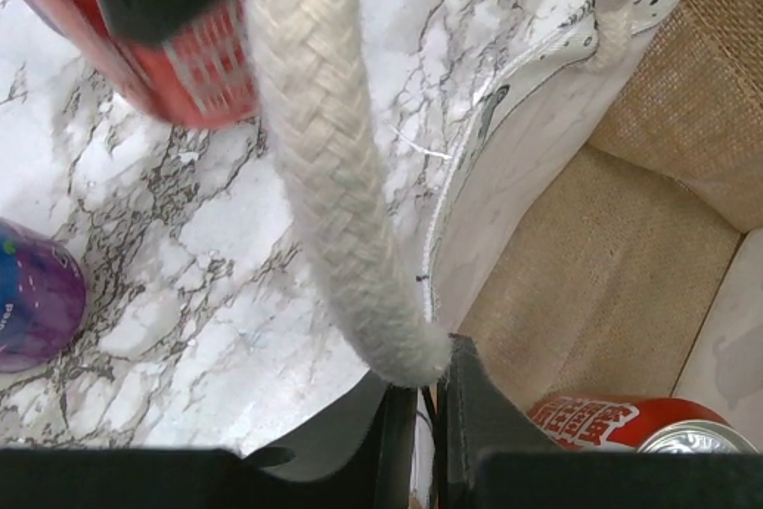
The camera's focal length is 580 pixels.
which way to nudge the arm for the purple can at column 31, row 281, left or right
My answer: left.
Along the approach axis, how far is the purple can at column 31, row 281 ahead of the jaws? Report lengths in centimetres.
Estimated 5.8 centimetres.
